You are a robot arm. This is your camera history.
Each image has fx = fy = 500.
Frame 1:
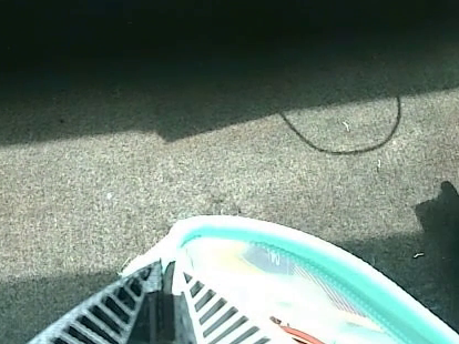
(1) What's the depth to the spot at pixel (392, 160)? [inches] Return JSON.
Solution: {"estimate_in": 12.2}
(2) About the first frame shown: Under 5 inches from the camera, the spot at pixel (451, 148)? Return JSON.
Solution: {"estimate": false}
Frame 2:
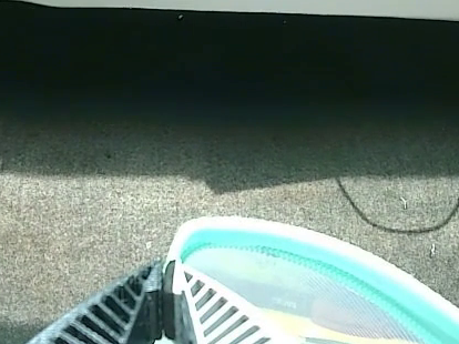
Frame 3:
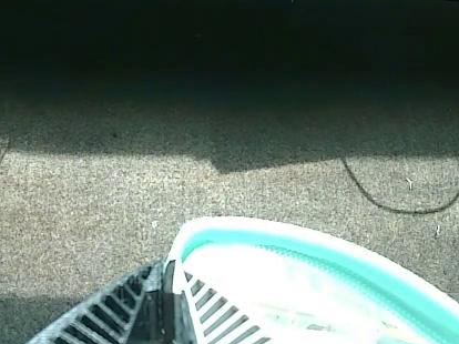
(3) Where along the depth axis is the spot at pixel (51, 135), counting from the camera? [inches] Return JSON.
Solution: {"estimate_in": 10.1}
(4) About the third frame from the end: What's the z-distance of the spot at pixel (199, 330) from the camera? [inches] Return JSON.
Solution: {"estimate_in": 4.2}
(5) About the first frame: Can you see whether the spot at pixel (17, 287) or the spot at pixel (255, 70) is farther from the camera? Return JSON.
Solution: {"estimate": "spot at pixel (255, 70)"}
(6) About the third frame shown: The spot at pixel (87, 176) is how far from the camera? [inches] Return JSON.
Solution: {"estimate_in": 10.1}
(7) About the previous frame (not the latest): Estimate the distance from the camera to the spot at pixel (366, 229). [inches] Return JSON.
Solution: {"estimate_in": 11.0}
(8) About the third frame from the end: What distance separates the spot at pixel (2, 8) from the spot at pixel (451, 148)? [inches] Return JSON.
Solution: {"estimate_in": 11.3}
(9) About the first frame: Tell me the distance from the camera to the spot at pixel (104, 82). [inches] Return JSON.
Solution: {"estimate_in": 12.1}
